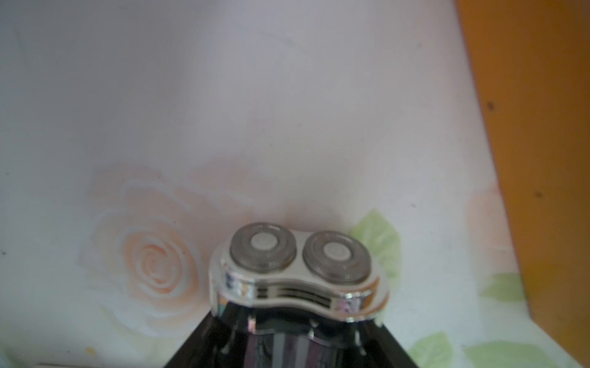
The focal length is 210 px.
[request] depth of the spot at pixel [189, 137]
[reply] 3.1 inches.
[request] Give me the depth of the spot at pixel [274, 96].
[reply] 2.8 inches.
[request] How far is the spot at pixel [480, 215] from where the picture was taken?
[reply] 3.2 inches.
[request] I'm trying to tell which is farther from the camera, the spot at pixel [428, 327] or the spot at pixel [369, 342].
[reply] The spot at pixel [428, 327].
